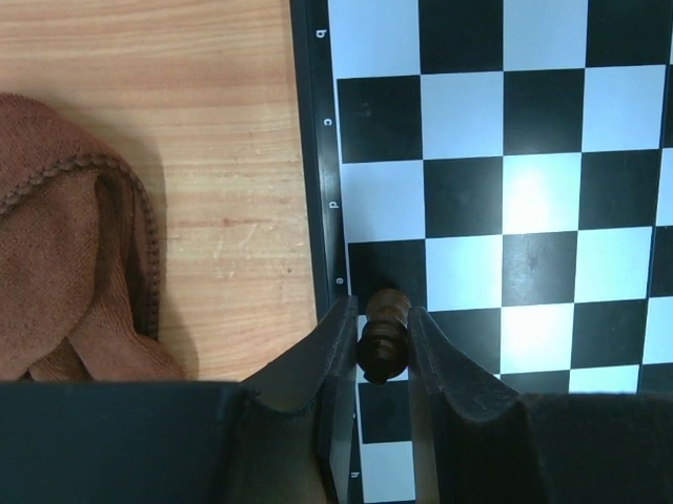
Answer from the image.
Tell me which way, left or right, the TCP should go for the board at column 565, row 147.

right

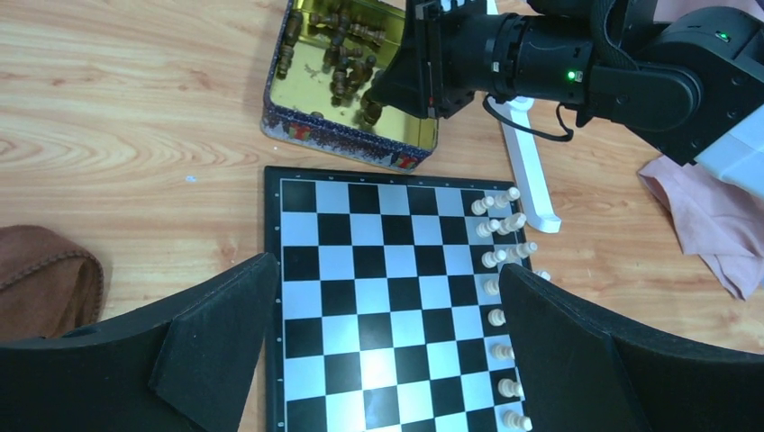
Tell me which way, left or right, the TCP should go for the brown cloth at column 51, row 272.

left

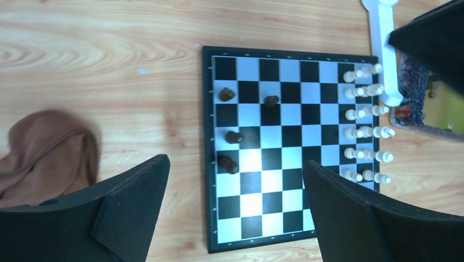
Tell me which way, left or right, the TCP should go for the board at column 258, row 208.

right

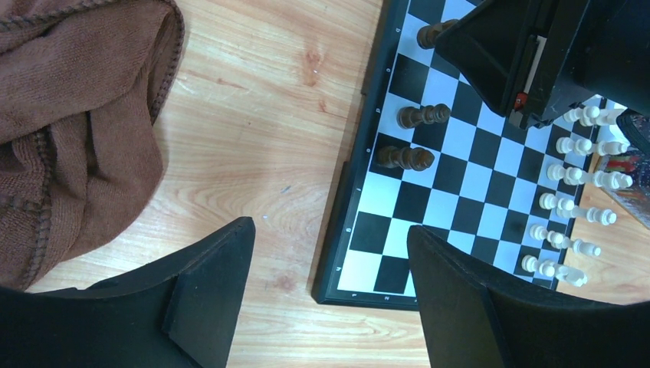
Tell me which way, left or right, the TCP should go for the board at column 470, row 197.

right

